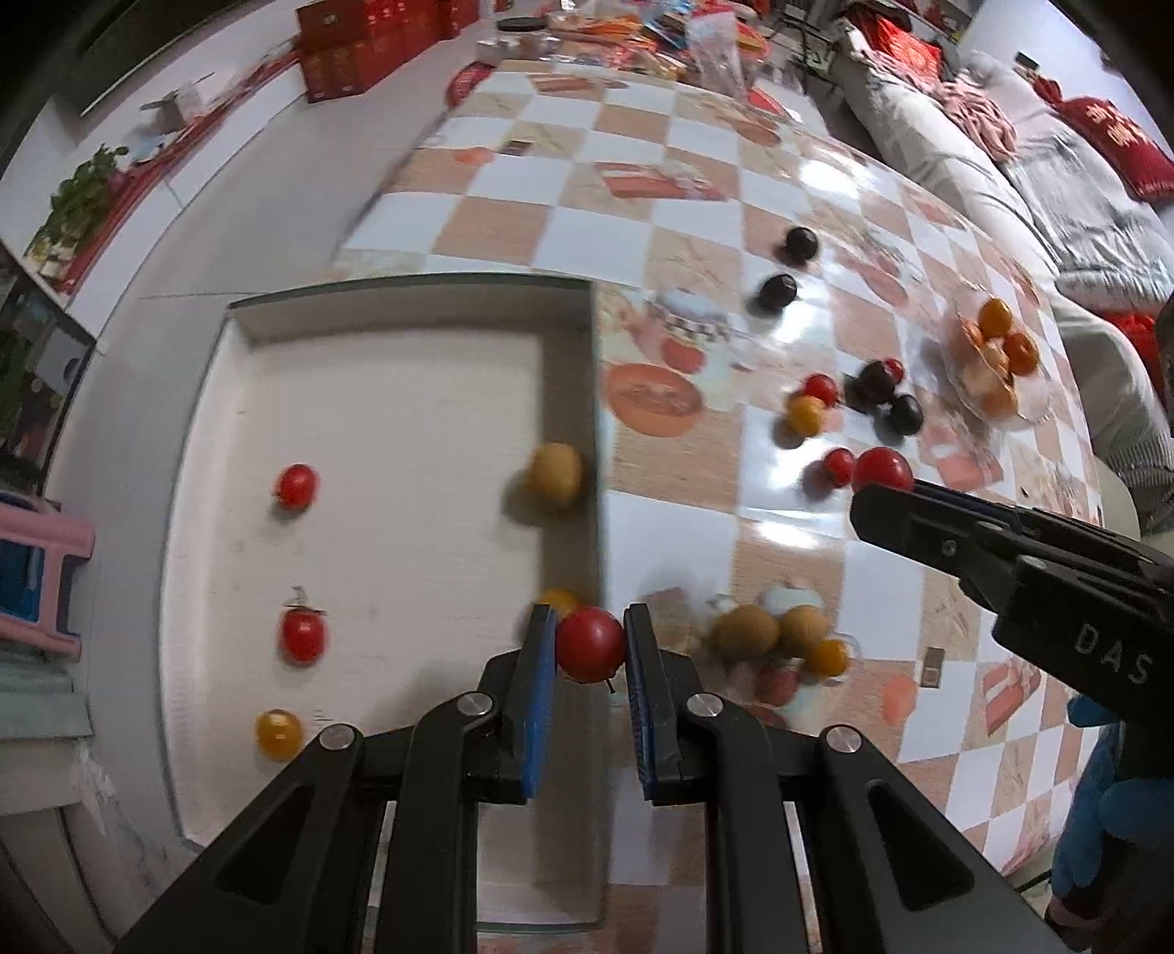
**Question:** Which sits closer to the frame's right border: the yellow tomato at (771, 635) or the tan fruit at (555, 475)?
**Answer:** the yellow tomato

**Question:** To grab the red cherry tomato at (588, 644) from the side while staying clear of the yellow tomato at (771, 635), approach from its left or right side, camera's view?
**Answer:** left

